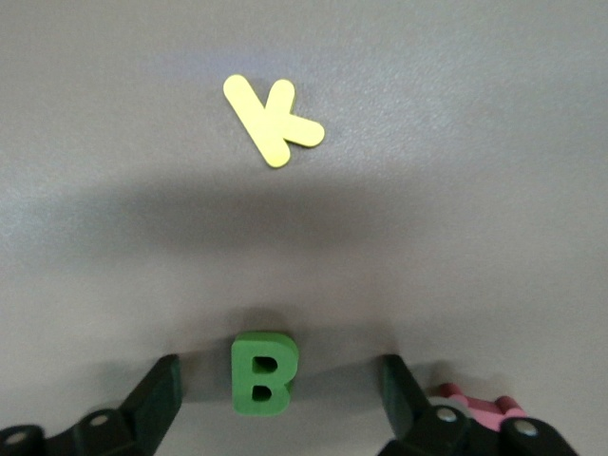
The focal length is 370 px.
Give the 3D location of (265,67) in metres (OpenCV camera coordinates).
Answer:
(-0.014, -0.056, 0.126)

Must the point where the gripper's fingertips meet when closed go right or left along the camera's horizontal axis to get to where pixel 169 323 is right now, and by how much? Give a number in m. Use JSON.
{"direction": "left", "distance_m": 0.042}

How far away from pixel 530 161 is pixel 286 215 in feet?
0.291

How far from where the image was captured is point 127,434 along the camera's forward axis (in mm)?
98

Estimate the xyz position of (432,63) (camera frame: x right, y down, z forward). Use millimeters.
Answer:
(43, -57, 125)

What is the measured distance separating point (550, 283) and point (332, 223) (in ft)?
0.278

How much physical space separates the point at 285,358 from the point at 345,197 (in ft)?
0.206

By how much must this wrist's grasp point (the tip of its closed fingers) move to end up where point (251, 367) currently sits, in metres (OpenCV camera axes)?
(-0.009, -0.009, -0.028)

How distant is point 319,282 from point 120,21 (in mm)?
114

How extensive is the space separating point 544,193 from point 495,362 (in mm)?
67

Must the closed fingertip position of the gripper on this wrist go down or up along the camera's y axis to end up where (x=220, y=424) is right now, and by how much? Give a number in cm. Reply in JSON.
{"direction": "down", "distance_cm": 1.9}

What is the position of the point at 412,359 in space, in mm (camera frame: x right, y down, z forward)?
(41, 50, 142)

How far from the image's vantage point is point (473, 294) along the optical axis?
0.137m

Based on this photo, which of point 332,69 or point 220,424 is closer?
point 332,69

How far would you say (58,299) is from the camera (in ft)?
0.460

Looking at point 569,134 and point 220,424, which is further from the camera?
point 220,424

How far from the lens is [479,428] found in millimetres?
105

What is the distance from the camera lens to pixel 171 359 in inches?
5.65

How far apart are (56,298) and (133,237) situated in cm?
4.0

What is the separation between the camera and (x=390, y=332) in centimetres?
14.0

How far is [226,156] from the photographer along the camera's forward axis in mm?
131

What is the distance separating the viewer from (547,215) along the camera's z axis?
132 millimetres

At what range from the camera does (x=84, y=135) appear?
0.130 metres

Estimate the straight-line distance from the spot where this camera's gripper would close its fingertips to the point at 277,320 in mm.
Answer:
34
